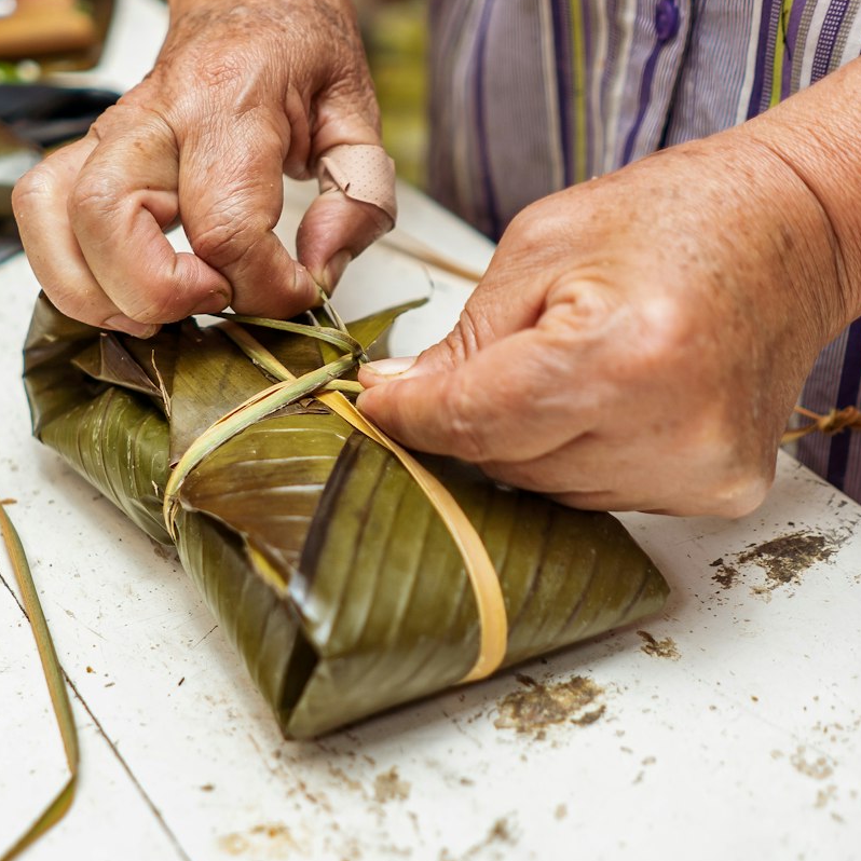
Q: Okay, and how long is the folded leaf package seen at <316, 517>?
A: 17.7 centimeters
